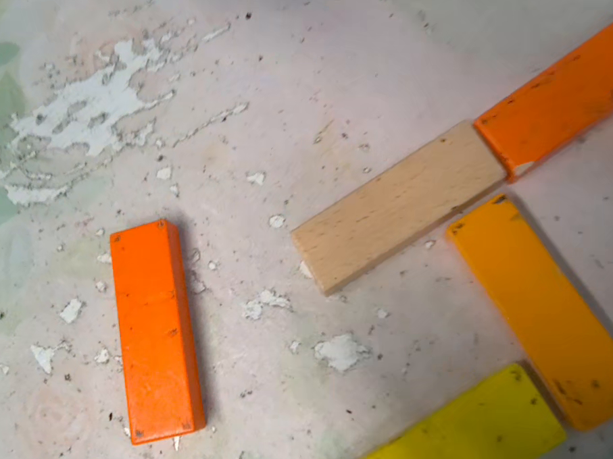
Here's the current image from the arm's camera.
[request] Measured side to side, is the tan bar at x=396, y=205 larger than 7 cm?
[reply] no
[request] length the tan bar at x=396, y=205 please
Answer in cm. Reply in plain English.
[reply] The physical length of the tan bar at x=396, y=205 comes to roughly 9.0 cm.
